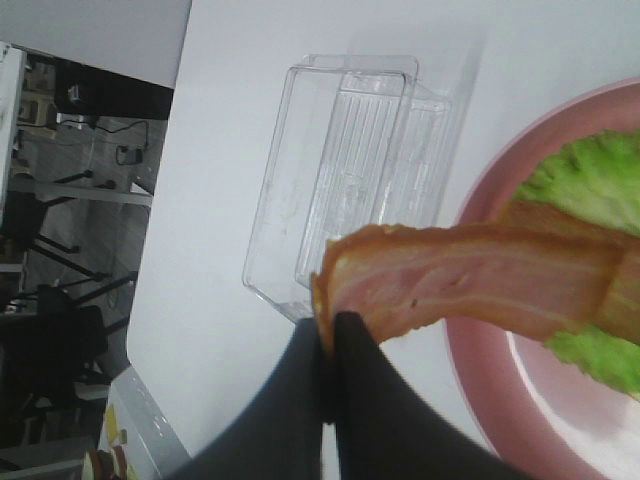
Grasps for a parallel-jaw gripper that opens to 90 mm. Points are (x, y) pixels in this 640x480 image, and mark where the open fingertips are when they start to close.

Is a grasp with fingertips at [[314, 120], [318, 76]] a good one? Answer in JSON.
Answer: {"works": false, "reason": "finger_hits_object"}

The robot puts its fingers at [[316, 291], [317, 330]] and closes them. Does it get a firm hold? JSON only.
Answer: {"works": true}

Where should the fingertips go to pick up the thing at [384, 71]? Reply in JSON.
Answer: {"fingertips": [[340, 97], [346, 50]]}

